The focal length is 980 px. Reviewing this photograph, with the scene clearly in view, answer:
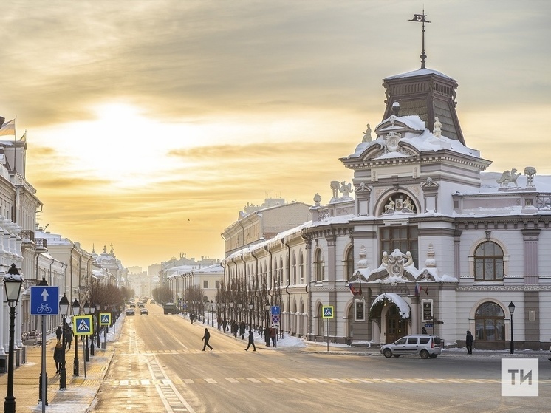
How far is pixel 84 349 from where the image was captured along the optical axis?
149 feet

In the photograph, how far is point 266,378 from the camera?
135ft

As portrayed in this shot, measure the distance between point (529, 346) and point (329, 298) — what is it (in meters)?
16.0

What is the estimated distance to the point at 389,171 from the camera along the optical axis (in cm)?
6494

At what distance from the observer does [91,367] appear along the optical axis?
48844mm

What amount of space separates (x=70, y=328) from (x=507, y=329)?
100 feet

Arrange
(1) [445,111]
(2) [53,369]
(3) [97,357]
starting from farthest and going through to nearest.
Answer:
1. (1) [445,111]
2. (3) [97,357]
3. (2) [53,369]

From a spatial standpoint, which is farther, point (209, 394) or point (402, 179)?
point (402, 179)

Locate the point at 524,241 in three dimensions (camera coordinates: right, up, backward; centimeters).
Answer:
(1584, -221, -6209)

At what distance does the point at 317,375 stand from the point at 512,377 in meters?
8.54

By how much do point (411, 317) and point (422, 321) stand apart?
0.88m

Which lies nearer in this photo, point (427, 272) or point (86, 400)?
point (86, 400)

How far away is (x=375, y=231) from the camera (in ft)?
216

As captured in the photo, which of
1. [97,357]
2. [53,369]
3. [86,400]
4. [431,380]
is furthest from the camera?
[97,357]

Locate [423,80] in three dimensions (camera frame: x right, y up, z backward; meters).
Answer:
(10.32, 8.75, -68.12)

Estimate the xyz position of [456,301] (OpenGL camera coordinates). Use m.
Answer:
(11.77, -6.21, -63.69)

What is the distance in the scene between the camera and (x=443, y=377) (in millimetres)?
40406

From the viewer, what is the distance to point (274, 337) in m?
72.1

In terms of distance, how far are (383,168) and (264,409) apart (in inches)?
1509

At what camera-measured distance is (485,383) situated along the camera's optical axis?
123ft

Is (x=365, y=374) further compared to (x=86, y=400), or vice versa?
(x=365, y=374)

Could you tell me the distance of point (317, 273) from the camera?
245 ft

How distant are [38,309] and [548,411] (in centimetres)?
1430
